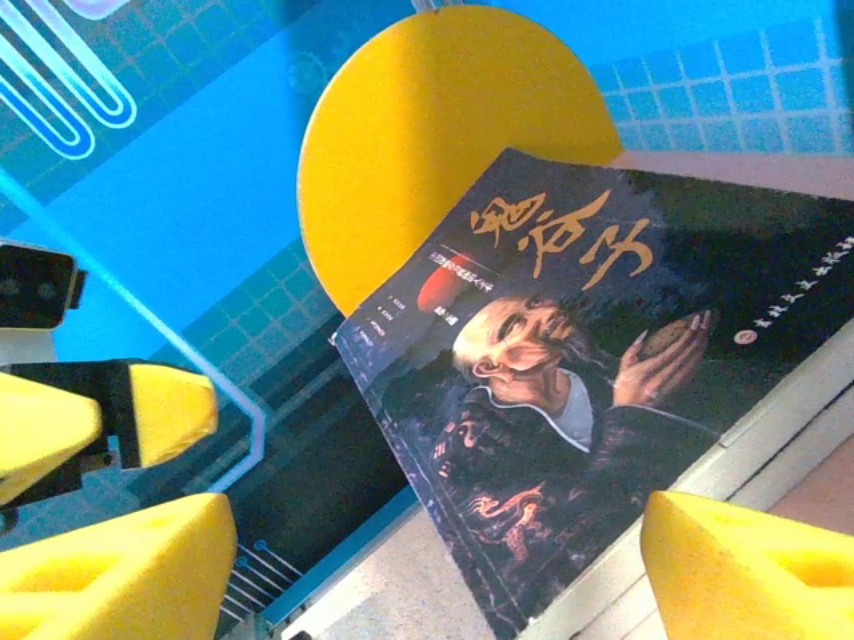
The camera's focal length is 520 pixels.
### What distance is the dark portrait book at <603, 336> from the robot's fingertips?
about 9 cm

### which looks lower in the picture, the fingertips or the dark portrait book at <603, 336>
the fingertips

